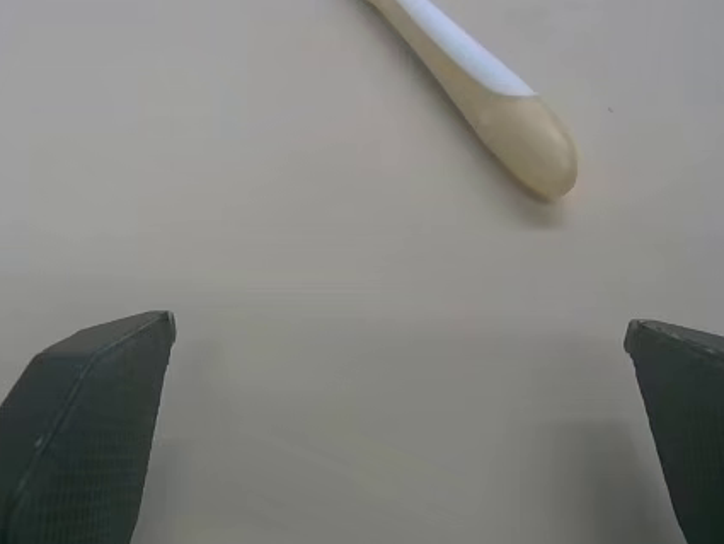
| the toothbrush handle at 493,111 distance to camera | 0.137 metres |
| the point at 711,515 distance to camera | 0.075 metres |
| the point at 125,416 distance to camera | 0.079 metres |
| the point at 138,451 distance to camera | 0.084 metres |
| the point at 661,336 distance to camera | 0.090 metres |
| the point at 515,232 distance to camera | 0.137 metres |
